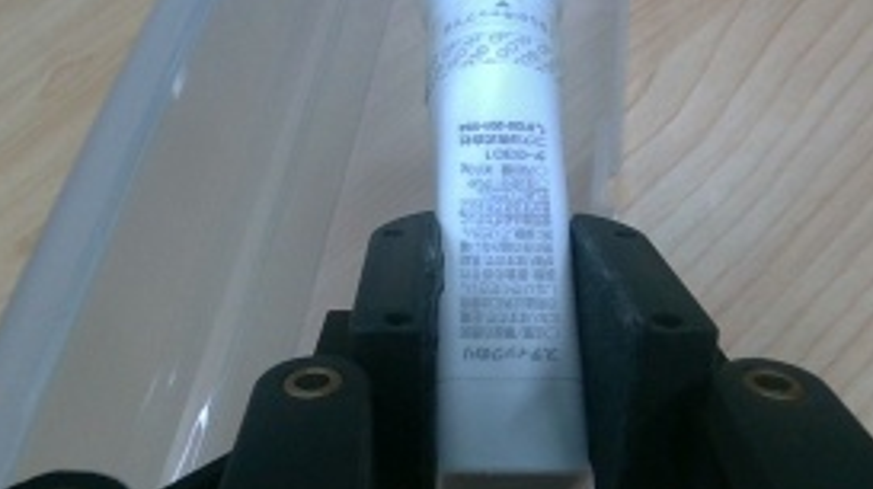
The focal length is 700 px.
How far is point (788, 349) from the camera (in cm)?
12.9
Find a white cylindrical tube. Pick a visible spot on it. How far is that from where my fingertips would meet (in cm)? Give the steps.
Where the fingertips would meet: pixel (497, 299), depth ≈ 11.4 cm
White cylindrical tube: pixel (497, 170), depth ≈ 10.5 cm
Ahead = object depth − fingertip depth = 10.5 − 11.4 = -0.9 cm
Right of the fingertips ≈ -0.1 cm
Down from the fingertips ≈ -2.0 cm
Total distance = √(ahead² + right² + down²) = √((-0.9)² + (-0.1)² + (-2.0)²) = 2.2 cm
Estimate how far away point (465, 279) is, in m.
0.10
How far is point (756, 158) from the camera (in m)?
0.15
